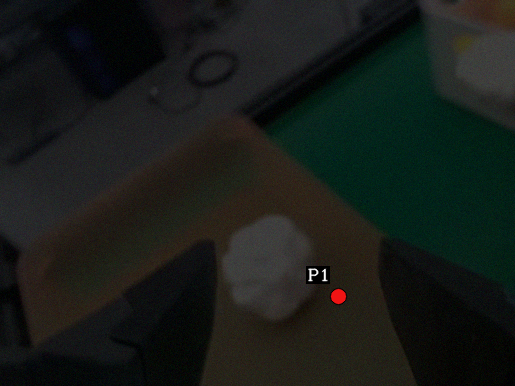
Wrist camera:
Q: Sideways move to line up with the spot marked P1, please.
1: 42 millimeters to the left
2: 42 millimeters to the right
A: 2
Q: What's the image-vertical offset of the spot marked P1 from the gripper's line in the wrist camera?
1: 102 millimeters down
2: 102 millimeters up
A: 1
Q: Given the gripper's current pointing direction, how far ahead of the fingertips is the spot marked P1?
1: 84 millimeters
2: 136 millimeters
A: 2
